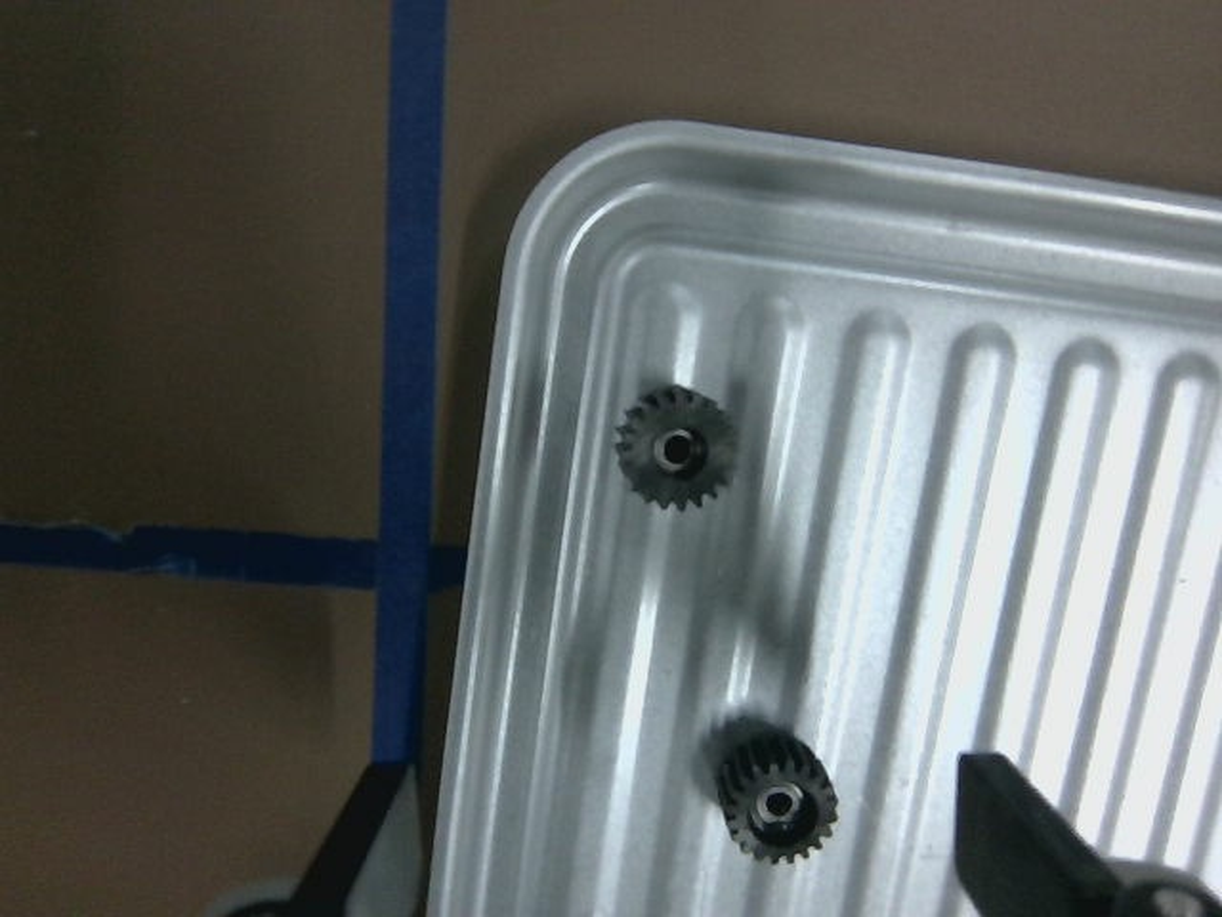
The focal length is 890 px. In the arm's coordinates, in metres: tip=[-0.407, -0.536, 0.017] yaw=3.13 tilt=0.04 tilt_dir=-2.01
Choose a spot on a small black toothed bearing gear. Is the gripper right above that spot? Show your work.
Small black toothed bearing gear: pixel (774, 788)
Where the gripper would land: (669, 723)
Error right in the picture ≈ 0.021 m
Error up in the picture ≈ -0.010 m
Picture right, in the arm's axes = (cos(yaw), sin(yaw)) = (cos(3.13), sin(3.13)) = (-1.000, 0.012)
Picture up, in the arm's axes = (-sin(yaw), cos(yaw)) = (-0.012, -1.000)
Move = error right * picture right + error up * picture up = 0.021 * (-1.000, 0.012) + (-0.010) * (-0.012, -1.000) = (-0.021, 0.010) m
Goal = tip + move = (-0.407, -0.536) + (-0.021, 0.010) = (-0.428, -0.526) m
Distance to move = sqrt((-0.021)^2 + 0.010^2) = 0.023 m
Lined up (within 0.02 m)? 0.023 >= 0.02, so no
